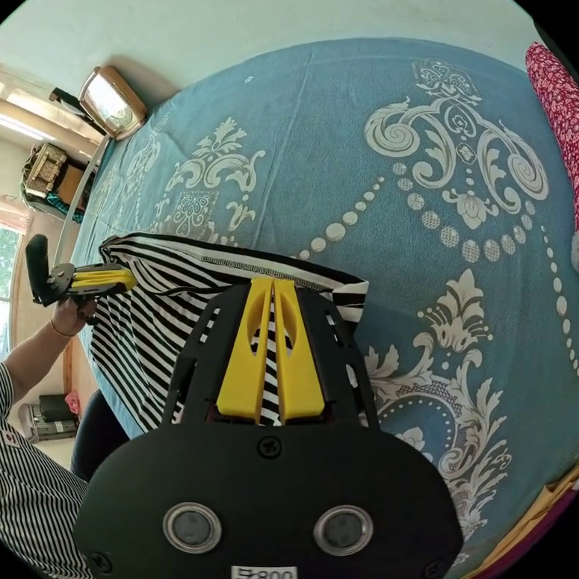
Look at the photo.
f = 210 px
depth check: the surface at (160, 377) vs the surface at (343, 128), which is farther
The surface at (160, 377) is farther.
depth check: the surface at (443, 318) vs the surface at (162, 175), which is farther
The surface at (162, 175) is farther.
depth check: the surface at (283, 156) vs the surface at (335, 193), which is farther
The surface at (283, 156) is farther.
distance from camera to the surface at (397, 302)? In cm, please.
About 13cm from the camera.
